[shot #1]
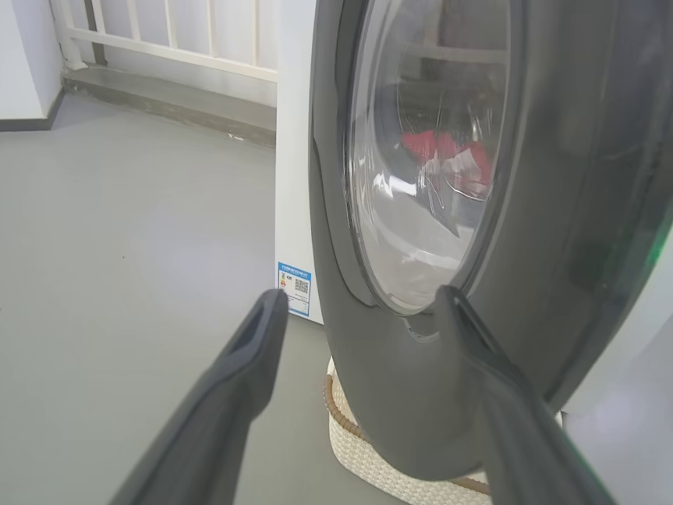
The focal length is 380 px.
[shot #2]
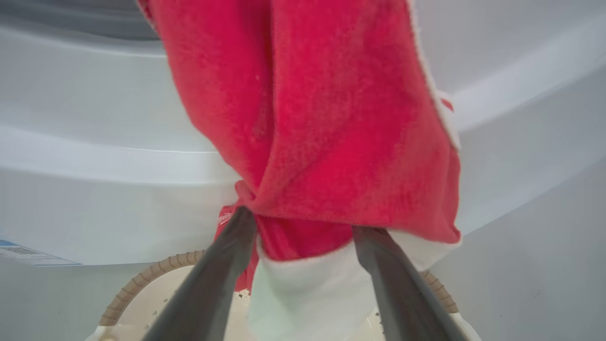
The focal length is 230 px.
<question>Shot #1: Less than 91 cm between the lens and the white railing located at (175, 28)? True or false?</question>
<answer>false</answer>
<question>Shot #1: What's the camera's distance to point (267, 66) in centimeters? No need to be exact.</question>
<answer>130 cm</answer>
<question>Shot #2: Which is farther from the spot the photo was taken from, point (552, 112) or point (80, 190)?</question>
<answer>point (80, 190)</answer>
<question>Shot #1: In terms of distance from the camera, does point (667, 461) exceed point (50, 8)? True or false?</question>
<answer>false</answer>
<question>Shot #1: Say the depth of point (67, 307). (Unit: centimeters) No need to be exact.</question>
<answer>75 cm</answer>
